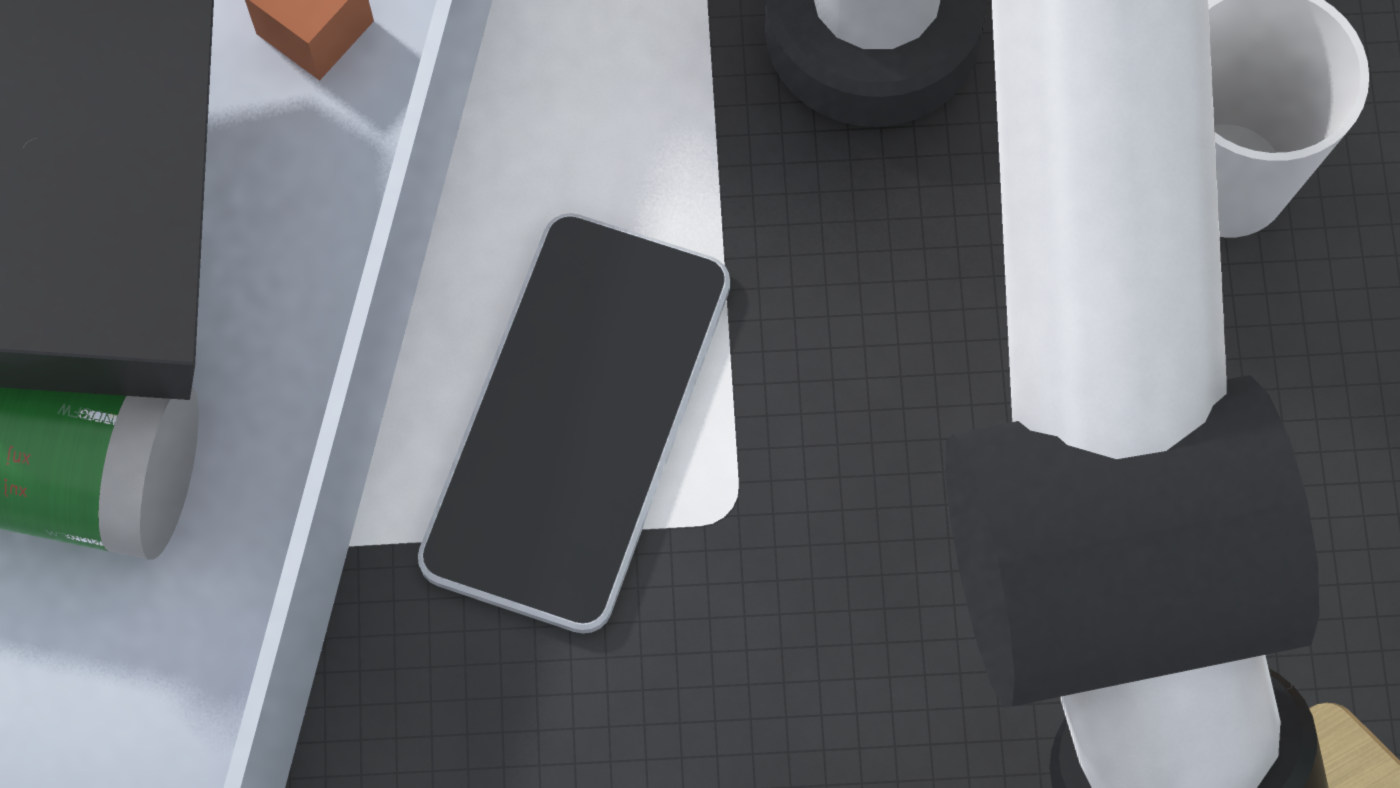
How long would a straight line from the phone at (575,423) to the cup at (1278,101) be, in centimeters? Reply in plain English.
Approximately 29.0 cm.

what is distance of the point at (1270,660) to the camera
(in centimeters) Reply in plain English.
It's about 104.3 cm away.

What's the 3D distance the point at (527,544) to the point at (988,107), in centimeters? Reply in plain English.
approx 24.9 cm

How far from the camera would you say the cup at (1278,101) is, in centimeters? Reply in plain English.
Its depth is about 108.2 cm.

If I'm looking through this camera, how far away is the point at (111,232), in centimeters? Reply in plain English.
Approximately 100.1 cm.

